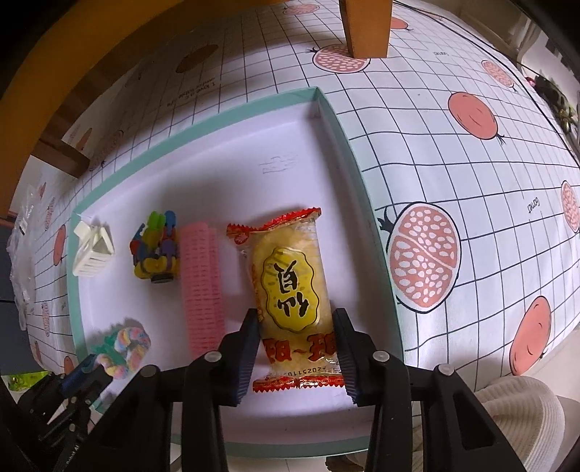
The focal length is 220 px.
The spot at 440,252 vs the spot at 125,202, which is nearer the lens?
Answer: the spot at 440,252
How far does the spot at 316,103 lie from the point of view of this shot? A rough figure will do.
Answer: 13 cm
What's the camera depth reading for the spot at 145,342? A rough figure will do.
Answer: 14 cm
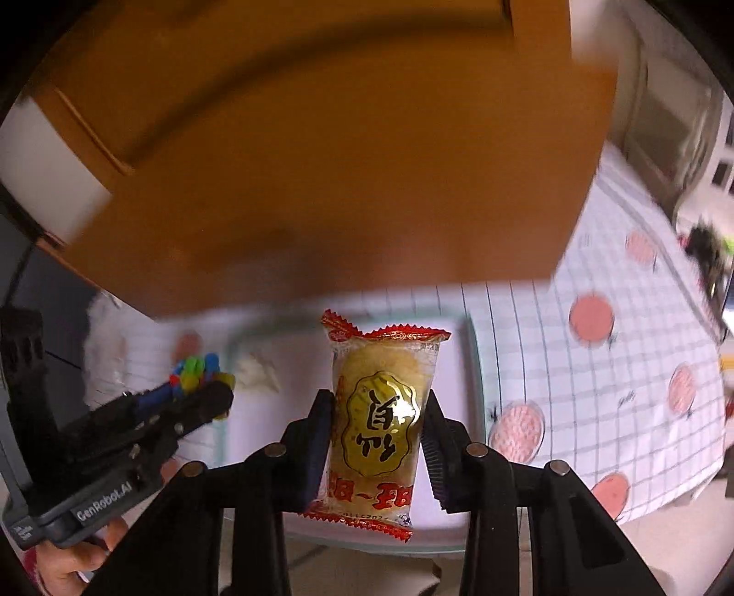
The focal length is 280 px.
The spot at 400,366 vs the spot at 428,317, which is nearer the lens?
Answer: the spot at 400,366
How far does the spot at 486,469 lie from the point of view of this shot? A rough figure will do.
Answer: 6 cm
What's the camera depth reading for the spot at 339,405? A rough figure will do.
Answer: 10 cm
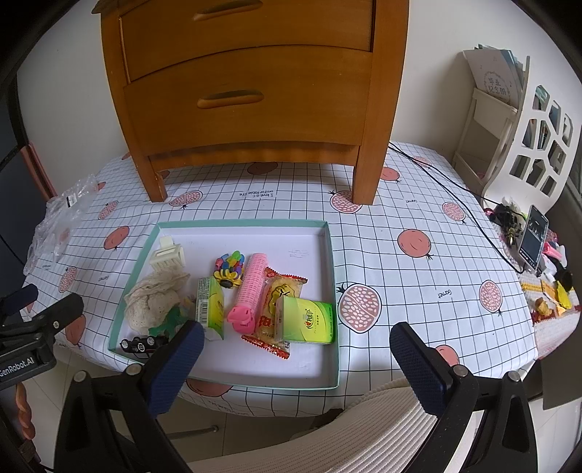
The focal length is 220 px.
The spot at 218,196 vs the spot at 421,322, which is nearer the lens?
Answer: the spot at 421,322
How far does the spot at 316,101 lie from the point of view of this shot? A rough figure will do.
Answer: 25 cm
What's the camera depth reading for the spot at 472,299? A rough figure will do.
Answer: 28 cm
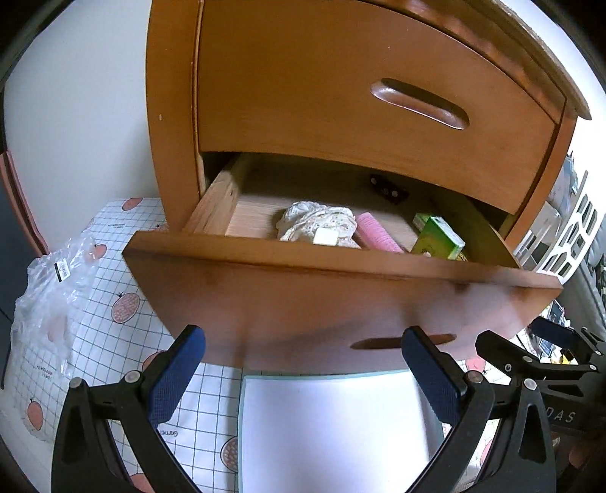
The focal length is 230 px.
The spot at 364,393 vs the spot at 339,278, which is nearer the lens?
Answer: the spot at 339,278
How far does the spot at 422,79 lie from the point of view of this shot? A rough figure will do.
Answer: 12 cm
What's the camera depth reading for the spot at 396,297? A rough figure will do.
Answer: 11 cm
